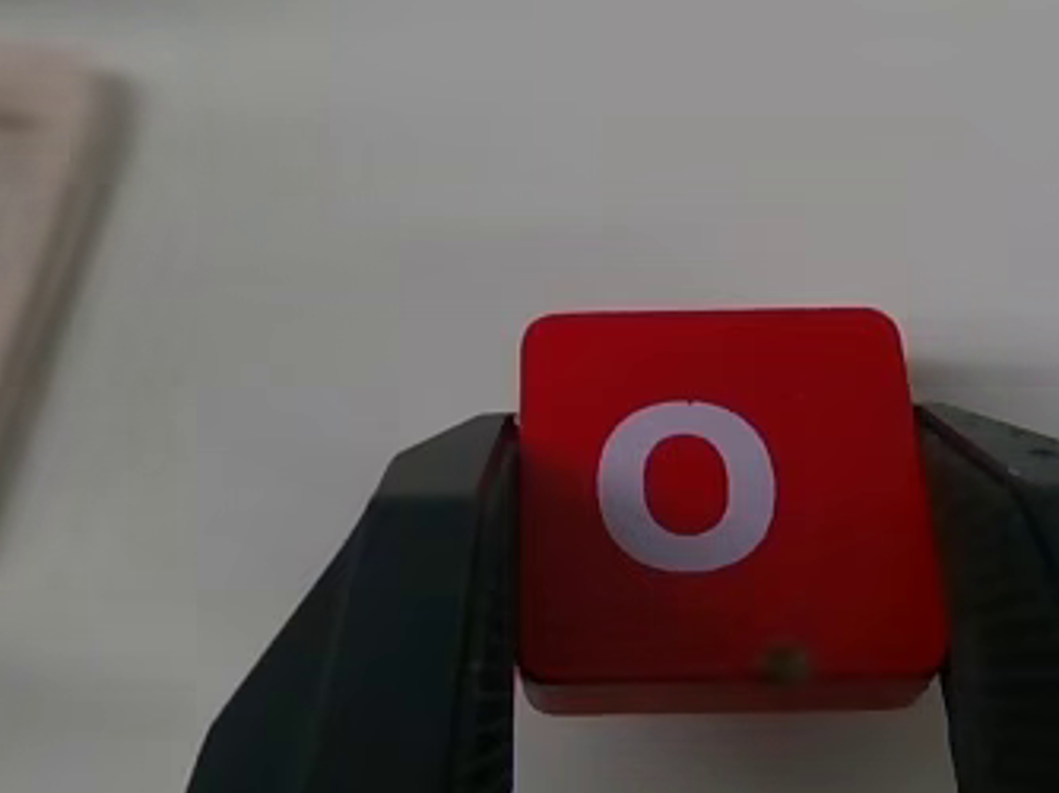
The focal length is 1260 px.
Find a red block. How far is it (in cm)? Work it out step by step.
Position in the image: (724, 528)
Edge pixels: (727, 311), (733, 707)
Apparent size = √((733 − 727)² + (707 − 311)²) = 396 px
Actual size ≈ 3.1 cm
Distance = focal length × actual size ÷ apparent size = 1260 × 3.1 ÷ 396 = 9.9 cm
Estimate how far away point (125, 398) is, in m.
0.135
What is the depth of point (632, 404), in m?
0.098
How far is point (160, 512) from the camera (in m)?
0.131
